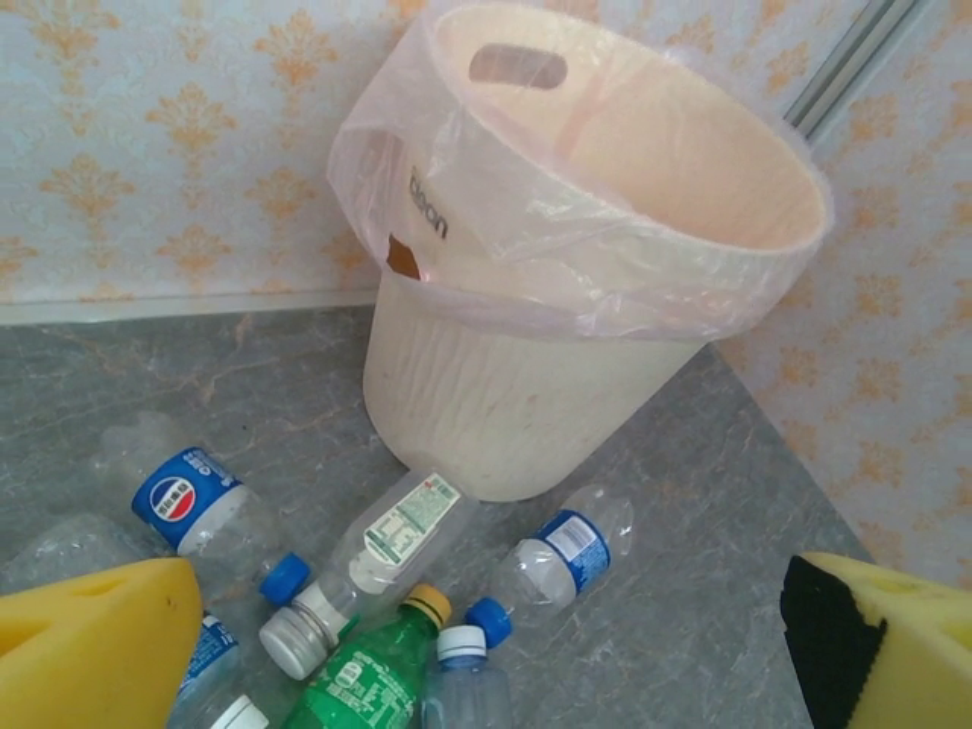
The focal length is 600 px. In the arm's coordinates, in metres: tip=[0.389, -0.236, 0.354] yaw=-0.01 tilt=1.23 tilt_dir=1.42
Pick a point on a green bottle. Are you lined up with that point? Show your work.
Green bottle: at (369, 684)
Spot straight below the gripper: below the picture
Offset right in the picture ≈ 0.035 m
Offset up in the picture ≈ 0.058 m
Picture right, in the arm's axes = (cos(yaw), sin(yaw)) = (cos(-0.01), sin(-0.01)) = (1.000, -0.010)
Picture up, in the arm's axes = (-sin(yaw), cos(yaw)) = (0.010, 1.000)
Move = offset right · picture right + offset up · picture up = 0.035 · (1.000, -0.010) + 0.058 · (0.010, 1.000) = (0.036, 0.058) m
Goal = tip + move = (0.389, -0.236) + (0.036, 0.058) = (0.425, -0.178) m
Distance to move = √(0.036² + 0.058²) = 0.068 m
Lined up (within 0.02 m)? 0.068 ≥ 0.02, so no
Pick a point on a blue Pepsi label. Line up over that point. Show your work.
Blue Pepsi label: at (217, 641)
Spot straight below the gripper: below the picture
Offset right in the picture ≈ -0.050 m
Offset up in the picture ≈ 0.074 m
Picture right, in the arm's axes = (cos(yaw), sin(yaw)) = (cos(-0.01), sin(-0.01)) = (1.000, -0.010)
Picture up, in the arm's axes = (-sin(yaw), cos(yaw)) = (0.010, 1.000)
Move = offset right · picture right + offset up · picture up = -0.050 · (1.000, -0.010) + 0.074 · (0.010, 1.000) = (-0.049, 0.074) m
Goal = tip + move = (0.389, -0.236) + (-0.049, 0.074) = (0.340, -0.162) m
Distance to move = √((-0.049)² + 0.074²) = 0.089 m
Lined up to begin with (within 0.02 m)? 0.089 ≥ 0.02, so no
